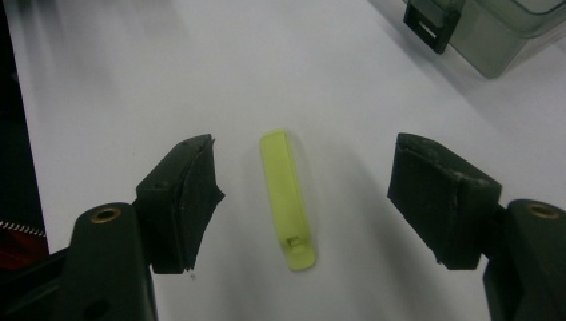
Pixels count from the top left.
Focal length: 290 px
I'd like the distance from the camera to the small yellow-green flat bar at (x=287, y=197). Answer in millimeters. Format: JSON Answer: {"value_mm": 130}
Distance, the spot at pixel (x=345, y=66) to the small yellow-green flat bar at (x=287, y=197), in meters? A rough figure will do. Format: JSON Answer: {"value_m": 0.08}
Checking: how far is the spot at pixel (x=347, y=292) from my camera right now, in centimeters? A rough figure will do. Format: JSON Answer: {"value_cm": 12}
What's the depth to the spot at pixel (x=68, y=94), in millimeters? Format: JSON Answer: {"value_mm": 203}
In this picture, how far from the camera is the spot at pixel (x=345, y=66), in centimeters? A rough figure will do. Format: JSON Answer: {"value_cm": 16}
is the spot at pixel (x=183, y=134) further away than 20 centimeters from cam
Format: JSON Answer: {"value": false}
